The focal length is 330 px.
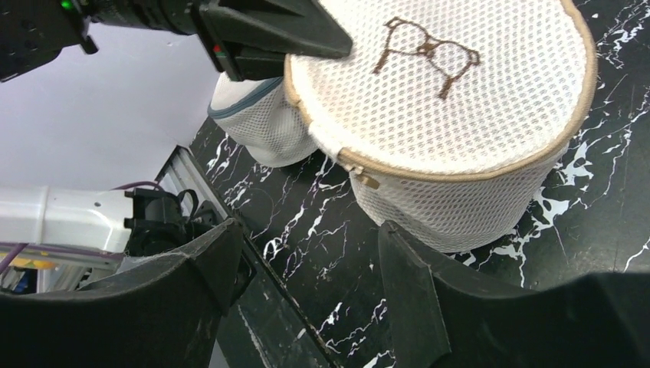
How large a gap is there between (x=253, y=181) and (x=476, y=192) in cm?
40.2

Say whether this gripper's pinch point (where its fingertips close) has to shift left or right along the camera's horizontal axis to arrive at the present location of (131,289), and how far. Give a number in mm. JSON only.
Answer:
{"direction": "left", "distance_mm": 33}

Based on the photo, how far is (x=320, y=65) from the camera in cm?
18.9

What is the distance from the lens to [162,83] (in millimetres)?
638

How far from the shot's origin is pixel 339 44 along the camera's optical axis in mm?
186

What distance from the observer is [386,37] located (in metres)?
0.187

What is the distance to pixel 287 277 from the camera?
0.418 meters

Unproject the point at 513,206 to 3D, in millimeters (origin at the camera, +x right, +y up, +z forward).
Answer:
(117, -12, 204)

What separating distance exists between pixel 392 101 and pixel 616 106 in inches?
8.83

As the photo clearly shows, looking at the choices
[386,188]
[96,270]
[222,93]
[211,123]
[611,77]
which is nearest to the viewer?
[386,188]

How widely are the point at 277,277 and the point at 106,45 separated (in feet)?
1.610

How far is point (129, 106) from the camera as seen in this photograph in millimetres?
625

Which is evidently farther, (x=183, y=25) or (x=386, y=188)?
(x=183, y=25)

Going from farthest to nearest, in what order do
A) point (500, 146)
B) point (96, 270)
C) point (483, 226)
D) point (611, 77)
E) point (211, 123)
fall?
point (96, 270)
point (211, 123)
point (611, 77)
point (483, 226)
point (500, 146)

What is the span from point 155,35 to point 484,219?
0.631m

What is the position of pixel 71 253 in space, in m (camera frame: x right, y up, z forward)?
(-0.544, -0.141, 0.704)

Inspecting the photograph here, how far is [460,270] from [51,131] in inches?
28.20

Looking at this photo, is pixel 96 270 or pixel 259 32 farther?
pixel 96 270

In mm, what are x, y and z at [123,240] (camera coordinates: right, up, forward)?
(-240, -63, 391)

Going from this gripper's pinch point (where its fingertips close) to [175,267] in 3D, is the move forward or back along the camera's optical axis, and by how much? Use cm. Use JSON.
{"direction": "back", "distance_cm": 6.1}

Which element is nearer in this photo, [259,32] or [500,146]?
[500,146]

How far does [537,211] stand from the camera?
0.276 m

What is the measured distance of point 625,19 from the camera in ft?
0.939

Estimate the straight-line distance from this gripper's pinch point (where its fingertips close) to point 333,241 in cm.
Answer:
24.9

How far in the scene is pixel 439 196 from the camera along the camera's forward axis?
0.175m

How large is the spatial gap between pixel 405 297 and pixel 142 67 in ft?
2.199

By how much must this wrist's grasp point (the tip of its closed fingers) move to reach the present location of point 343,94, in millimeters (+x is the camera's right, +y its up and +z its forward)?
(18, 68, 31)
